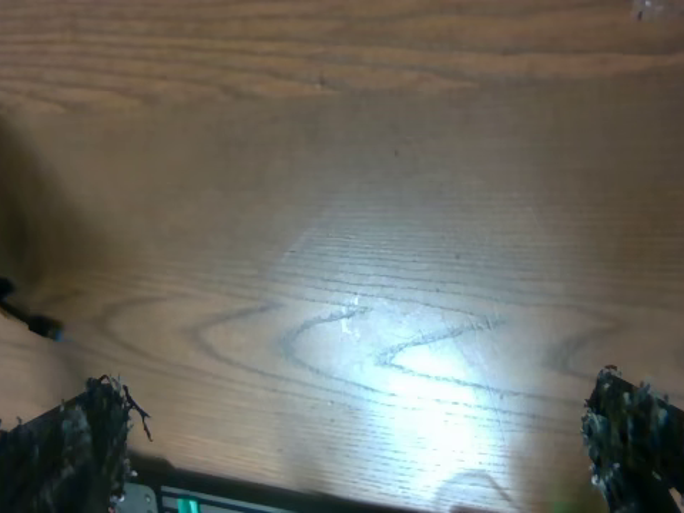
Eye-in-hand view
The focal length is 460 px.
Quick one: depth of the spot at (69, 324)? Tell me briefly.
In camera coordinates, the spot at (69, 324) has a depth of 0.498 metres.
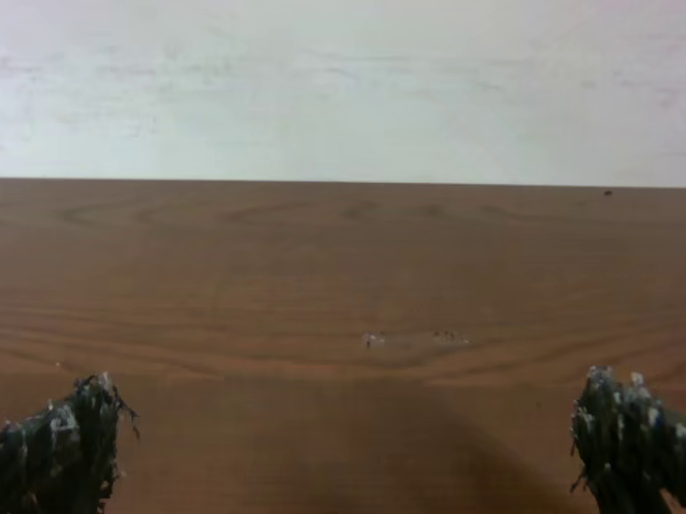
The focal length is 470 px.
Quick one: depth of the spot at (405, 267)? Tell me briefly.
In camera coordinates, the spot at (405, 267) has a depth of 0.449 metres.
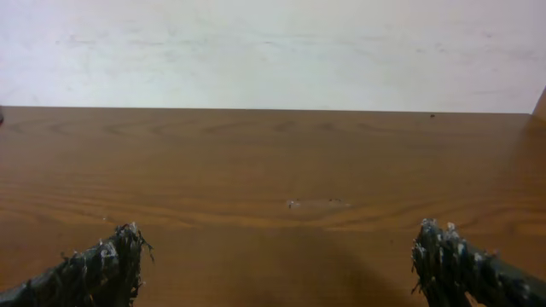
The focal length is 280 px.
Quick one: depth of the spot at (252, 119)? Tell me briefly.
In camera coordinates, the spot at (252, 119) has a depth of 0.575 metres.
